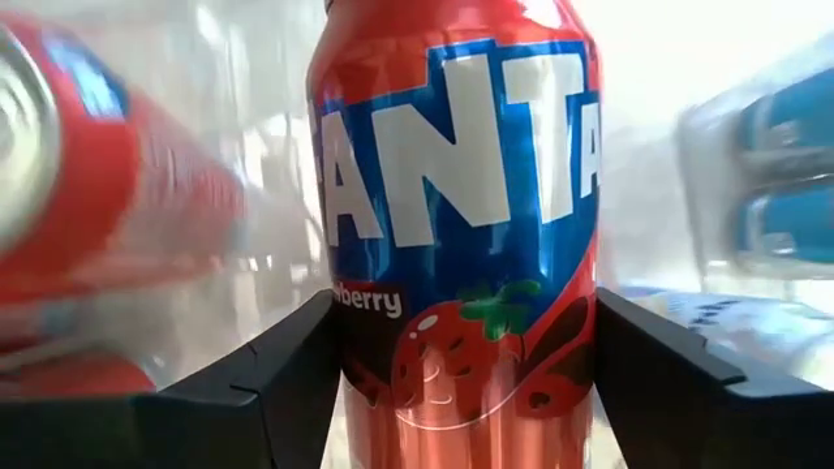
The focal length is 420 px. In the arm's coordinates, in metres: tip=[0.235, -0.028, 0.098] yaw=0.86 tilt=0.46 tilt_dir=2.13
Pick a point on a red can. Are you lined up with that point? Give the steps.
Red can: at (459, 210)
Where the gripper would land: (466, 306)
Gap right in the image ≈ -0.010 m
Gap up in the image ≈ 0.019 m
Image right, in the arm's axes = (cos(yaw), sin(yaw)) = (cos(0.86), sin(0.86)) = (0.652, 0.758)
Image up, in the arm's axes = (-sin(yaw), cos(yaw)) = (-0.758, 0.652)
Move = gap right × image right + gap up × image up = -0.010 × (0.652, 0.758) + 0.019 × (-0.758, 0.652) = (-0.021, 0.005) m
Target = tip + move = (0.235, -0.028) + (-0.021, 0.005) = (0.214, -0.023) m
Length of the move = √((-0.021)² + 0.005²) = 0.022 m
Lined up (within 0.02 m)? 0.022 ≥ 0.02, so no
